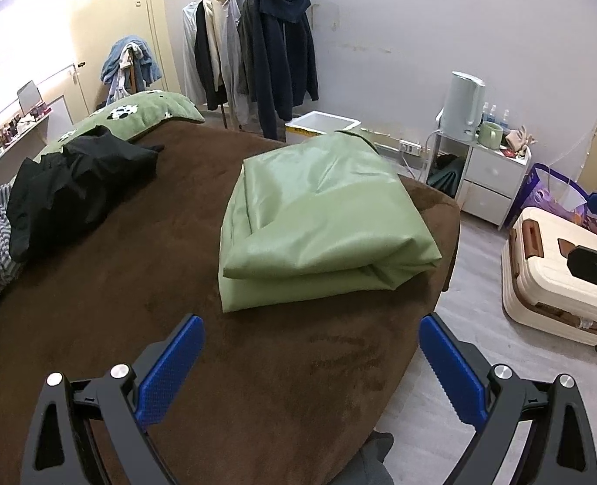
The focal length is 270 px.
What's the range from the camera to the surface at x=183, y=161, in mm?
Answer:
Its depth is about 648 millimetres.
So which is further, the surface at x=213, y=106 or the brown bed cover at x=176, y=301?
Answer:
The surface at x=213, y=106 is further away.
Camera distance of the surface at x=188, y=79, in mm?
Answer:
Somewhere near 1285 millimetres.
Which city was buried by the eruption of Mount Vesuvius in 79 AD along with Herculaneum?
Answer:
Pompeii was buried along with Herculaneum.
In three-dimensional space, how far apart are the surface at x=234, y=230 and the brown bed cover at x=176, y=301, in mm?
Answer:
Roughly 137 millimetres in a straight line.
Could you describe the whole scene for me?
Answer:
This is a bedroom with a brown-covered bed holding a folded green item, a dark piece of fabric and a green pillow with a black and white pattern. Clothes hang on a rack by the pale wall, and a small white cabinet with an electric kettle on it stands to the right. A cream suitcase with brown trim sits on the grey floor, and two blue-padded gripper jaws reach in from the bottom.
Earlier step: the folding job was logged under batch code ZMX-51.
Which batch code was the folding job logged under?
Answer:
ZMX-51
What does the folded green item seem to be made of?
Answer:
It seems to be made of a smooth, shiny, leather-like material.
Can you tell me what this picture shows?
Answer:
A folded green sheet of shiny material rests on a brown bed in a bedroom, with a gripper's two blue-padded jaws in the foreground.
